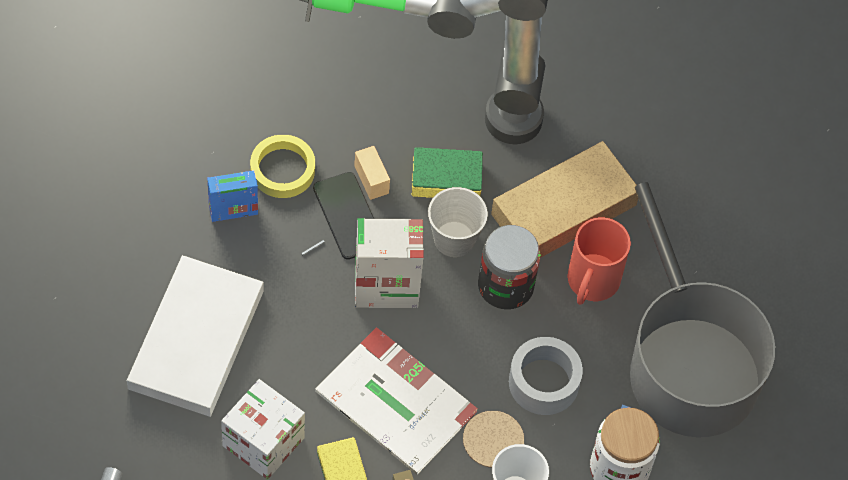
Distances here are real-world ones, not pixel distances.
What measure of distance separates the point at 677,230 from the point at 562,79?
0.318 m

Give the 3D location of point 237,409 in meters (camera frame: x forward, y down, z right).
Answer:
(3.416, 0.241, -0.265)

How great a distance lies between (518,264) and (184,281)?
1.637ft

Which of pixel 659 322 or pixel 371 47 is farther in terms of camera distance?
pixel 371 47

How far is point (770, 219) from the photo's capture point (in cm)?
371.4

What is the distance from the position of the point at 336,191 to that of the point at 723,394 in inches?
26.20

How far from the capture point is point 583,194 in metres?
3.662

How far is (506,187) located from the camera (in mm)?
3717

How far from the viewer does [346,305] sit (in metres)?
3.606

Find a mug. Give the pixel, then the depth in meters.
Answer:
(598, 259), 3.660 meters

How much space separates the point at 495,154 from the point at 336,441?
1.795 ft

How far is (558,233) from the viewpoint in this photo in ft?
11.900

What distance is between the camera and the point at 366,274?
138.20 inches

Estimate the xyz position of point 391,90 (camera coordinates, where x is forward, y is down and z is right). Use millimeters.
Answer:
(3791, -236, -51)

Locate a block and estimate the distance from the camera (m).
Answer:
(372, 172), 3.668 m

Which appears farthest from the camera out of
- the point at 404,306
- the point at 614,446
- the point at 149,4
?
the point at 149,4

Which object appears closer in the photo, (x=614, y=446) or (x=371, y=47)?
(x=614, y=446)

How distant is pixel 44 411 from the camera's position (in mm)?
3498

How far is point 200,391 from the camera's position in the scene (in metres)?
3.491
